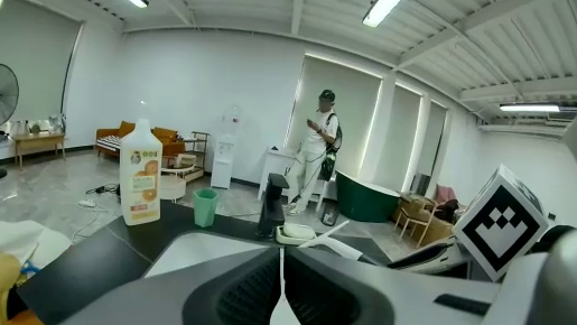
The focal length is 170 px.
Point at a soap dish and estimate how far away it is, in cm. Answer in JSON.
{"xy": [291, 239], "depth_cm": 47.7}
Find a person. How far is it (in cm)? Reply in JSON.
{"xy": [317, 142], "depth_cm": 227.7}
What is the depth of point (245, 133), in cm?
308.3
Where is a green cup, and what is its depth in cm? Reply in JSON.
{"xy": [205, 207], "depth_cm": 44.5}
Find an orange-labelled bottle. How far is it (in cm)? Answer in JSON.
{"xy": [141, 176], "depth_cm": 35.1}
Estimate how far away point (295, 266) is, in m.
0.09
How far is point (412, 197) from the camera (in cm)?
266.7
